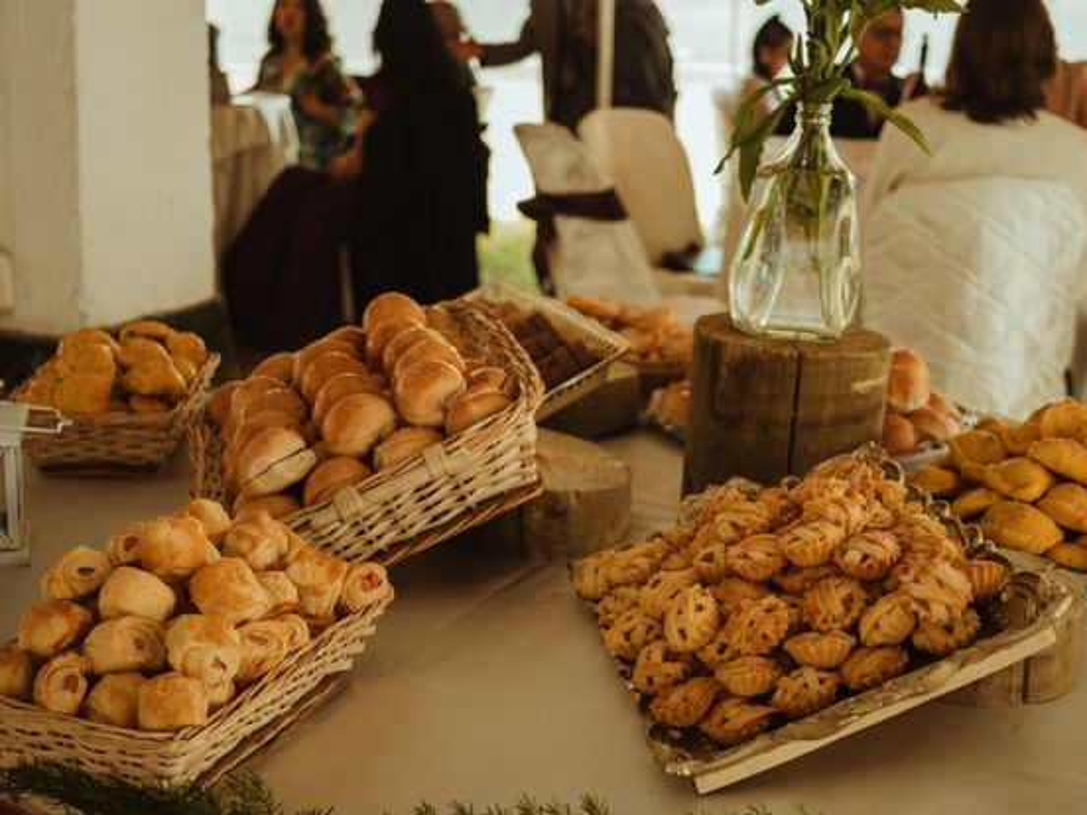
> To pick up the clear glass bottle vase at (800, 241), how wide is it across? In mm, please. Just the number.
117
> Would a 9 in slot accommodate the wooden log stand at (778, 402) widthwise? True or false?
true
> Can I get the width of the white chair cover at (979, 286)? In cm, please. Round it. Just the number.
43
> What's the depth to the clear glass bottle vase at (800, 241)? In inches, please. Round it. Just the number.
83
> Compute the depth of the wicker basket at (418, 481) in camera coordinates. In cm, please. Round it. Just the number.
180
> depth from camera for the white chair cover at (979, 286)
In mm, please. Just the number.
3536
